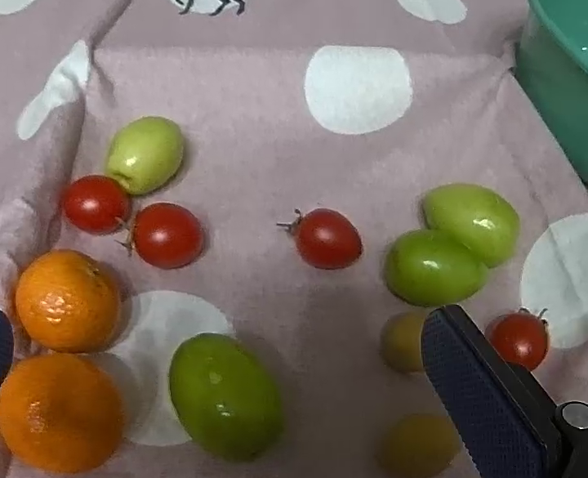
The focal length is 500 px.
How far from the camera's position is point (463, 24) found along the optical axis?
1.281 ft

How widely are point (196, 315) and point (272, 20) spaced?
0.803ft

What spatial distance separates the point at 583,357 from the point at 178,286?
7.32 inches

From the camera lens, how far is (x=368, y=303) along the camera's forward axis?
8.96 inches

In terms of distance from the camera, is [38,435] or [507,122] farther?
[507,122]

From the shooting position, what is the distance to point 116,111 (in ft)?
0.89

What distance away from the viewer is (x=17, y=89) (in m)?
0.29

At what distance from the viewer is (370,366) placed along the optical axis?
21.0cm

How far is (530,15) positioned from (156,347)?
294 millimetres

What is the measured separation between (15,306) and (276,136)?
6.57 inches

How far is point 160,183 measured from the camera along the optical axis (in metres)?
0.25

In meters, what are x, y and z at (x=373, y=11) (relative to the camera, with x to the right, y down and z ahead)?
(0.071, -0.186, 0.385)

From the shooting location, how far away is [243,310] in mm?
220

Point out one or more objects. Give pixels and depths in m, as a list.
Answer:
- green fruit [226,396]: 0.164 m
- pink polka-dot cloth [265,113]: 0.283 m

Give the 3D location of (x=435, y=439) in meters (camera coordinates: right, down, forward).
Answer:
(0.054, 0.075, 0.173)

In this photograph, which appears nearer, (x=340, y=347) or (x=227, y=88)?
(x=340, y=347)

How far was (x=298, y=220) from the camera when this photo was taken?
0.23 m

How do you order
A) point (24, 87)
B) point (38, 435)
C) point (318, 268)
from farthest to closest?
point (24, 87), point (318, 268), point (38, 435)
